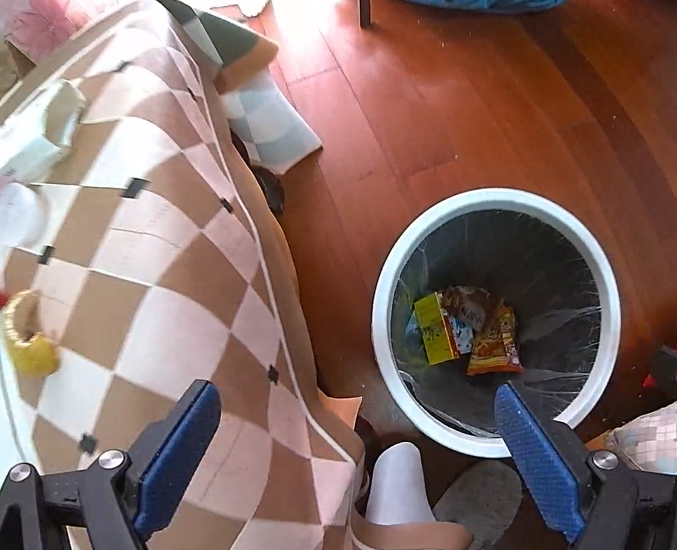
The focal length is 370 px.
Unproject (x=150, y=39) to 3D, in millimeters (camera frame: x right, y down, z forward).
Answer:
(-154, -191, 223)

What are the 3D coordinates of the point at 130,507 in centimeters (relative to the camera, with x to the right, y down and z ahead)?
(-4.4, 4.8, 5.6)

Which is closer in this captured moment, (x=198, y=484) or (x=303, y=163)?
(x=198, y=484)

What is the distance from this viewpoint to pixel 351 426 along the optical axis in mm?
300

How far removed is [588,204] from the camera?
0.576 meters

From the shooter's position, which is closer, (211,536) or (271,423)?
(211,536)

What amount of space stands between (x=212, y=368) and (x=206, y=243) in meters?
0.074

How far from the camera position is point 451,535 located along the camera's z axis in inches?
9.99

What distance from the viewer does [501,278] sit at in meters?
0.468

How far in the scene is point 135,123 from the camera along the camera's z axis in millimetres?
191

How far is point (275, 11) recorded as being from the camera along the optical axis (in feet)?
2.555

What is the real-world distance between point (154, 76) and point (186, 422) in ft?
0.782

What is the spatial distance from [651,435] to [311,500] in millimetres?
383

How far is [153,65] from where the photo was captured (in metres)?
0.215

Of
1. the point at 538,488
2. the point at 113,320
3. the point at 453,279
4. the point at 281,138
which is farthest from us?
the point at 281,138

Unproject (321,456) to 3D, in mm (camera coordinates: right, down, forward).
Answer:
(-12, 122, 227)

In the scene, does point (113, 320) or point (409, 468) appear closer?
point (113, 320)

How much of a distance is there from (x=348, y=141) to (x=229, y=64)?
310mm

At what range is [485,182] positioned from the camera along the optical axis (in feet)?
1.997

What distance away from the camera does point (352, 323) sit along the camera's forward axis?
58.4cm

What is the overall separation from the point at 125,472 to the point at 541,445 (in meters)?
0.096

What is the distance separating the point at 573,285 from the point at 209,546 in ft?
1.314

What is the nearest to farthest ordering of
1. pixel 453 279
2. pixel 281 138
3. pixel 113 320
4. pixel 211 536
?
pixel 211 536 < pixel 113 320 < pixel 453 279 < pixel 281 138
